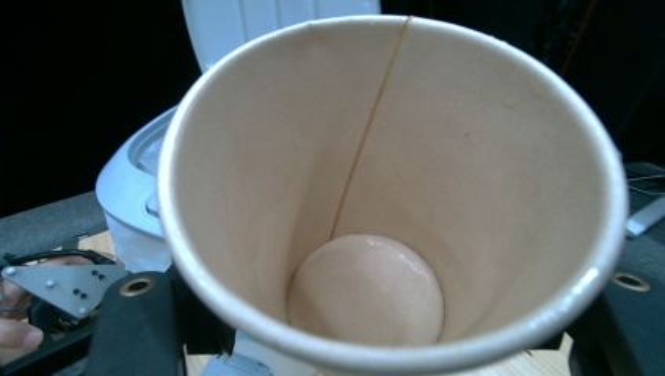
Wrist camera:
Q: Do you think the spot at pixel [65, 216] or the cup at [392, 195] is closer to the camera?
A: The cup at [392, 195].
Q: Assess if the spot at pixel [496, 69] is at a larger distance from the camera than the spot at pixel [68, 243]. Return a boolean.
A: False
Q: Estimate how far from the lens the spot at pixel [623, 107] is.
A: 132 centimetres.
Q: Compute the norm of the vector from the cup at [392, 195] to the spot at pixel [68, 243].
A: 167 centimetres.
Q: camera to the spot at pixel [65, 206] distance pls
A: 155 centimetres.
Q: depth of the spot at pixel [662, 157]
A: 166 centimetres.
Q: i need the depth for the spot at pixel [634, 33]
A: 131 centimetres.
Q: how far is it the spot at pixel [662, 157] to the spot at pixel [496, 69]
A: 223 centimetres.
